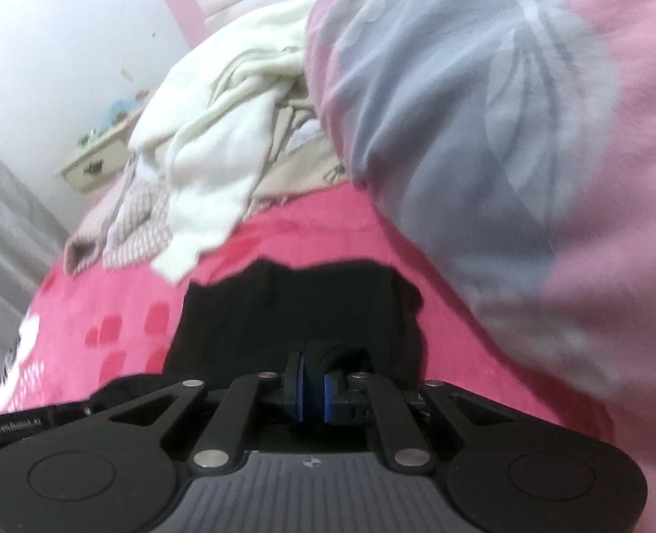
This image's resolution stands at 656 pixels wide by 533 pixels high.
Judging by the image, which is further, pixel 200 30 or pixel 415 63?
pixel 200 30

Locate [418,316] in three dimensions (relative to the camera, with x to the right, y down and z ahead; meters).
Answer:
(0.063, 0.035, 0.234)

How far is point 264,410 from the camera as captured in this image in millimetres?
86

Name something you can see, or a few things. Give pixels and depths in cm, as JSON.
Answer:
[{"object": "small cabinet", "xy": [98, 163], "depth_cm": 105.1}]

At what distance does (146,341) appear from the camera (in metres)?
0.327

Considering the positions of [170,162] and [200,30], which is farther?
[200,30]

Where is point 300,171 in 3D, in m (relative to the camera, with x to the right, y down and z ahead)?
(-0.030, -0.108, 0.380)

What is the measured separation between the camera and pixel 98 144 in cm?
98.3

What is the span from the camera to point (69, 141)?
1118mm

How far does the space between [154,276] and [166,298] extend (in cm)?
5.7

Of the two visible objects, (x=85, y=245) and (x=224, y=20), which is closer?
(x=85, y=245)

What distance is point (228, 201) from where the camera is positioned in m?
0.386

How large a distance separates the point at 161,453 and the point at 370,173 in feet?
0.529

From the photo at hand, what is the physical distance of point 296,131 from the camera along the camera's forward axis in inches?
15.26

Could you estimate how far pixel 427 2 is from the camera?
3.31 inches

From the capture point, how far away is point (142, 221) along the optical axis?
45.4 centimetres

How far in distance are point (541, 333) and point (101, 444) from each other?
0.133 meters

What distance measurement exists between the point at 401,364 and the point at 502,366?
65 mm
